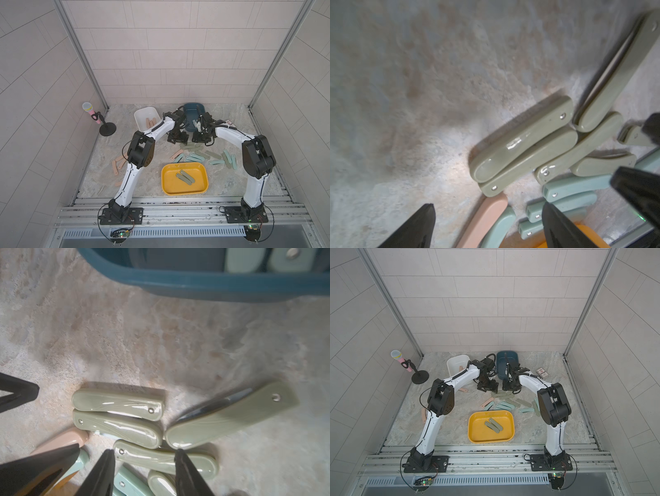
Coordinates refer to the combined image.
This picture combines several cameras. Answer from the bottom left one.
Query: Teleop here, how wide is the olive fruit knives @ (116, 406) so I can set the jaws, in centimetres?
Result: Roughly 2.2 centimetres.
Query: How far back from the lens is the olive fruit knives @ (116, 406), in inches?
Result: About 6.2 inches from the camera.
